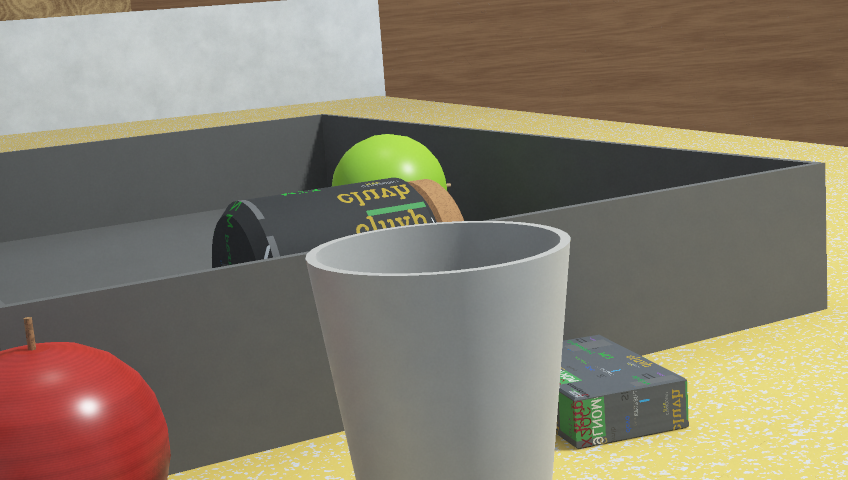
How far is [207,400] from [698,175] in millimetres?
338

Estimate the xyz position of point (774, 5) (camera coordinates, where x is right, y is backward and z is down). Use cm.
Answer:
(96.8, -342.8, -64.7)

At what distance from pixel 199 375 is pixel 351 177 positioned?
0.349 metres

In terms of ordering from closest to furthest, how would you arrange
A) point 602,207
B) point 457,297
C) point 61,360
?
point 457,297
point 61,360
point 602,207

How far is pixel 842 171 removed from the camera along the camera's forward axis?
1058 millimetres

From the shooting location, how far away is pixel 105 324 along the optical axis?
17.74 inches

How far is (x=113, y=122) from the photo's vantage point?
218.6cm

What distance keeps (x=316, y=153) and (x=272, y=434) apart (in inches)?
26.12

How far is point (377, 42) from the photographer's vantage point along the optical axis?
235.4 cm

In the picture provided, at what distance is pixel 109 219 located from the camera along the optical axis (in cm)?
104.8

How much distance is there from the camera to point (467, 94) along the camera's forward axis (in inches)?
131.56

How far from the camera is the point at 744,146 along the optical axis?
1262 mm

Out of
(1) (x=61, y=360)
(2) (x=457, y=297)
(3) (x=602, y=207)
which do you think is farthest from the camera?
(3) (x=602, y=207)

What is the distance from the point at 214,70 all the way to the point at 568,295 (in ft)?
5.838

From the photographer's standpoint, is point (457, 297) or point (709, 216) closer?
point (457, 297)

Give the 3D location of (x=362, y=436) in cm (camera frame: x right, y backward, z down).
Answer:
(-1.8, -36.7, 5.8)

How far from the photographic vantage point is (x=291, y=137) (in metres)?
1.119

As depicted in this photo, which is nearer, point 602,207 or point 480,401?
point 480,401

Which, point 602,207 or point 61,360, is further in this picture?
point 602,207

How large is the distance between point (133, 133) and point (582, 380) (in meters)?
1.583

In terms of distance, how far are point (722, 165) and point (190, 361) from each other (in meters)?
0.337

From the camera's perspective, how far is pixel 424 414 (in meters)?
0.352

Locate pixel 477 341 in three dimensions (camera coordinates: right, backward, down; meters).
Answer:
(0.015, -0.345, 0.028)
